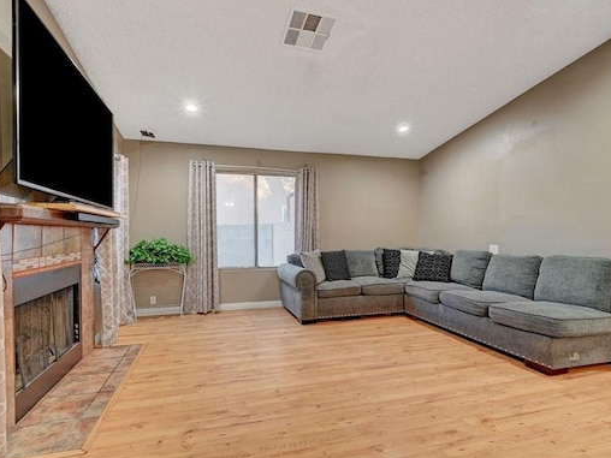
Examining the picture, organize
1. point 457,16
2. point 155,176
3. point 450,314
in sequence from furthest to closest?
1. point 155,176
2. point 450,314
3. point 457,16

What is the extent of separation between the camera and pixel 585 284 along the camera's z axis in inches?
110

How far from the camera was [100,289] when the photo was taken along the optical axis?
306 cm

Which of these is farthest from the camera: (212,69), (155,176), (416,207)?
(416,207)

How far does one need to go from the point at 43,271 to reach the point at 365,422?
7.52 feet

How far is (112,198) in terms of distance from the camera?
282 centimetres

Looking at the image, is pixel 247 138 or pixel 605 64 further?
pixel 247 138

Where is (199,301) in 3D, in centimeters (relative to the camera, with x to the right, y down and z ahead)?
(-153, 104, 430)

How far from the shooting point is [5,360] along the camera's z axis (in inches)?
58.8

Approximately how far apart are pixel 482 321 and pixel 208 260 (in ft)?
11.2

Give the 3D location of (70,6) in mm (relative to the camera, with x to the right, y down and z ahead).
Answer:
(-1668, -1572, 2133)

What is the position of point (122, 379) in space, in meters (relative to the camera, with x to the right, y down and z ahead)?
(-1.40, 1.15, 2.25)

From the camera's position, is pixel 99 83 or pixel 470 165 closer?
pixel 99 83

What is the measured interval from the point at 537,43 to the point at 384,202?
291 centimetres

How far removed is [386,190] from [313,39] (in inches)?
130

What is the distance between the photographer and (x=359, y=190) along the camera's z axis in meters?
5.27

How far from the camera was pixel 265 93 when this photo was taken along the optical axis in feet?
11.0

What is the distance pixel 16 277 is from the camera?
5.62 feet

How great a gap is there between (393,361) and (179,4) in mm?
3279

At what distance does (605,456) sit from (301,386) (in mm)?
1657

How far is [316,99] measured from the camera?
3.55 m

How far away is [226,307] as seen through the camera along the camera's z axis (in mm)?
4521

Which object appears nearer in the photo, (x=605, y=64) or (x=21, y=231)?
(x=21, y=231)
